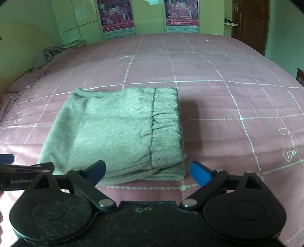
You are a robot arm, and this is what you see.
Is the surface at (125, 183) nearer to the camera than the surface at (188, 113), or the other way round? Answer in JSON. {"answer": "surface at (125, 183)"}
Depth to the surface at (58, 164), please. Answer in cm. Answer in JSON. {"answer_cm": 21}
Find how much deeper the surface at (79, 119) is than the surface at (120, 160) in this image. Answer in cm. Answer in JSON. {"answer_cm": 8}
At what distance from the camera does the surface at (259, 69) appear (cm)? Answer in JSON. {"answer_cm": 42}
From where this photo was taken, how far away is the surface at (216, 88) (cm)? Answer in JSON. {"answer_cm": 36}
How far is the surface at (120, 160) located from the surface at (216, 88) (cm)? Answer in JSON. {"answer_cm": 33}
